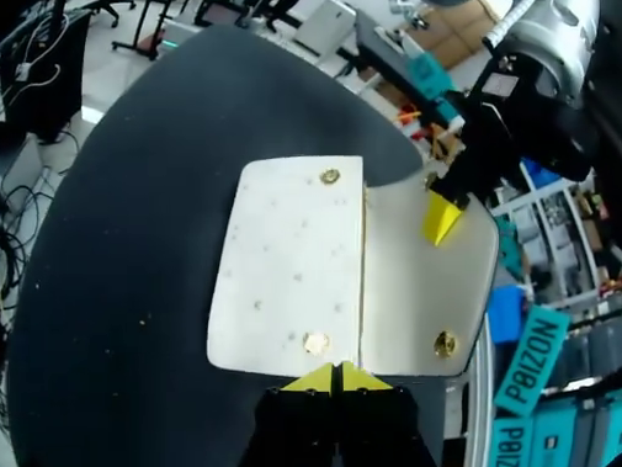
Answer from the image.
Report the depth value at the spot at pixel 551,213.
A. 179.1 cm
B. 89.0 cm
A. 179.1 cm
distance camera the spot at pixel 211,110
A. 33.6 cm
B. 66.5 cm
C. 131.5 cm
A. 33.6 cm
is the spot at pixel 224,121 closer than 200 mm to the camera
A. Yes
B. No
B. No
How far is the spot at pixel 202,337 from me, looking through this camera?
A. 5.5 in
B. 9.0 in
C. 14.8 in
B. 9.0 in
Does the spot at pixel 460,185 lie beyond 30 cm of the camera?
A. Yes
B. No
B. No
